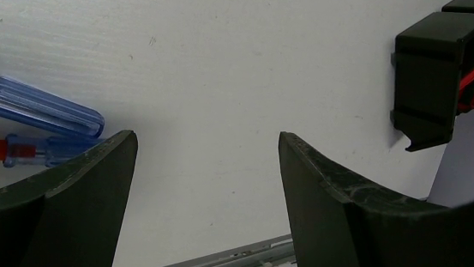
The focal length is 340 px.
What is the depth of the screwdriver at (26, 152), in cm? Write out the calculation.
Physical size ≈ 1.6 cm
Edge pixels: (26, 137), (26, 164)
Size in pixels = 164 - 137 = 27 px
Depth = focal length × physical size / size in pixels = 340 × 1.6 / 27 = 20.1 cm
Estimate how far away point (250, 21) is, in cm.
29.1
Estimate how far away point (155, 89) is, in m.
0.256
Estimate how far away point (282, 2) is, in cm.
30.5
